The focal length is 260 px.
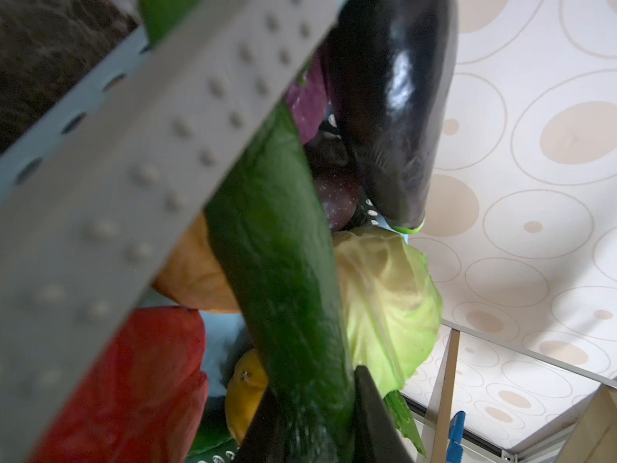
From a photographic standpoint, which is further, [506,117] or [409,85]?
[506,117]

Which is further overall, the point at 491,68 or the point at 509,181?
the point at 509,181

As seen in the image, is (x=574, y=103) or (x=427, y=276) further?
(x=574, y=103)

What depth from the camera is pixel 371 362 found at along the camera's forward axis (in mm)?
122

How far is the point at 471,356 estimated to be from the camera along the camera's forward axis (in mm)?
543

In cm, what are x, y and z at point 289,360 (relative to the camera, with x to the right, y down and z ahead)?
(-0.5, 3.0, 6.4)

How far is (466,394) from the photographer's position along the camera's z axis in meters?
0.65

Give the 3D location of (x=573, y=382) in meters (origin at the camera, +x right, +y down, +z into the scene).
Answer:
(0.463, 0.247, 0.430)

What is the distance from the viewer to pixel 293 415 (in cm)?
6.8

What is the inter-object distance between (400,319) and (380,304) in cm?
1.4

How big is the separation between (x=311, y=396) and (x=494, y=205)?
1.148ft

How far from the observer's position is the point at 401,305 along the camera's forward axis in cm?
12.6

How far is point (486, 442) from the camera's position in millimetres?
746

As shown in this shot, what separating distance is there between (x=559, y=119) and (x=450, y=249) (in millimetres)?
205

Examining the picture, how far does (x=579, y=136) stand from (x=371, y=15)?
294 millimetres

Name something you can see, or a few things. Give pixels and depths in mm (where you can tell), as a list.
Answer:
- cucumber [272, 240]
- eggplant [388, 100]: 77 mm
- red pepper [132, 380]

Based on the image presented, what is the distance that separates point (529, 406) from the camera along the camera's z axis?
53.6 cm

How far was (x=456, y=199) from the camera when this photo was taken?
33.8 centimetres
